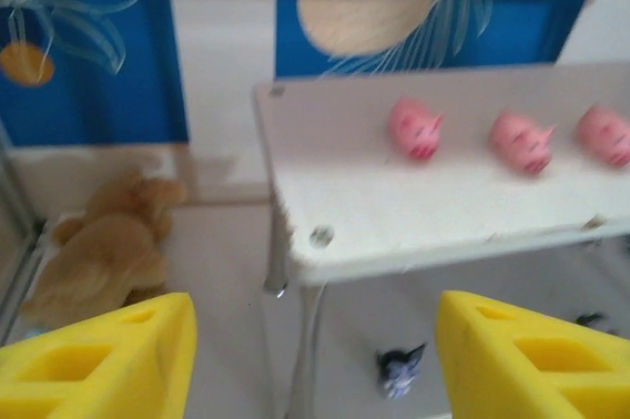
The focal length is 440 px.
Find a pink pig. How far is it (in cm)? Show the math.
Pixel: (610, 136)
Opposite edges: (600, 160), (616, 113)
Size in the image = √((616 - 600)² + (160 - 113)²) = 50 px
Physical size ≈ 3.7 cm
Depth = focal length · physical size / size in the image = 440 · 3.7 / 50 = 32.6 cm
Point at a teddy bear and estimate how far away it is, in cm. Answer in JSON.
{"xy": [107, 266], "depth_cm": 49.7}
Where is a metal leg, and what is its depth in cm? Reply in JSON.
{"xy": [302, 397], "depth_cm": 36.3}
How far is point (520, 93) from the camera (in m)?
0.391
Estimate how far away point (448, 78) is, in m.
0.405
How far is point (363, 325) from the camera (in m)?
0.510
